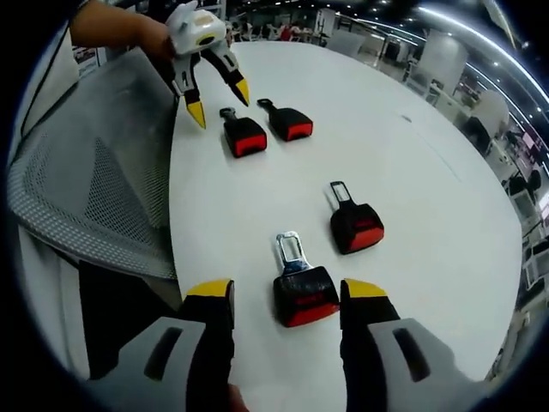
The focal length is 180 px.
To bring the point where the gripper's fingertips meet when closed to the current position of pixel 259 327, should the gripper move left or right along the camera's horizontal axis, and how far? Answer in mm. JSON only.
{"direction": "left", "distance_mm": 22}

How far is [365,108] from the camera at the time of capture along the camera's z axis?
417 millimetres

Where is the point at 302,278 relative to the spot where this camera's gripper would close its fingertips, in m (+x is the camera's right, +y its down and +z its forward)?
(0.015, -0.002, 0.017)

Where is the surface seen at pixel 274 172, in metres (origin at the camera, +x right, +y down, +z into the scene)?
(-0.007, -0.047, 0.246)

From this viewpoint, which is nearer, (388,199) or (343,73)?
(388,199)

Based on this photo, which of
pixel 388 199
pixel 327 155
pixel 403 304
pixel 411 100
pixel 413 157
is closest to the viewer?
pixel 403 304

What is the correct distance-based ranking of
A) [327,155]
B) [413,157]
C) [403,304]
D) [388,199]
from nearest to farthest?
[403,304], [388,199], [327,155], [413,157]

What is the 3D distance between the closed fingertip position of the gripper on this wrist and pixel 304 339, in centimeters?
6.3

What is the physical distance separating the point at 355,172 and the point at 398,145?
0.658ft

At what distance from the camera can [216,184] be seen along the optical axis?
0.23 meters

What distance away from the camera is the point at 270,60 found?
59.7 cm

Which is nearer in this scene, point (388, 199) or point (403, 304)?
point (403, 304)

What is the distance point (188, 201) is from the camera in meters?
0.21

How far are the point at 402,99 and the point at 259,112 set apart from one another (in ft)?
2.15

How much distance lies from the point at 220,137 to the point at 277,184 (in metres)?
0.14

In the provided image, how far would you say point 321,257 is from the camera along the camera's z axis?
183mm

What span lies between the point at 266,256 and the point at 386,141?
1.195 ft

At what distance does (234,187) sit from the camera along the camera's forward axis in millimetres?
225

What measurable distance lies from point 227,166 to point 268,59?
0.69 meters

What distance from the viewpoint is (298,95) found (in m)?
0.41

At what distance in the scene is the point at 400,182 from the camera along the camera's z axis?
269 mm

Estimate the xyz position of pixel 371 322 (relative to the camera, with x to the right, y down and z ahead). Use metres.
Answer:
(0.040, 0.050, 0.060)

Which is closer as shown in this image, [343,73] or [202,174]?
[202,174]

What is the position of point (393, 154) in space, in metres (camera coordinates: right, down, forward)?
(0.237, -0.108, 0.317)

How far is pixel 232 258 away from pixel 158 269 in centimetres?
8.3

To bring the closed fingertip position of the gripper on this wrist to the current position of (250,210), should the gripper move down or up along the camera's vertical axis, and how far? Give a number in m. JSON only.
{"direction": "up", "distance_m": 0.057}

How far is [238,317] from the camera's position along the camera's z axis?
14.2 centimetres
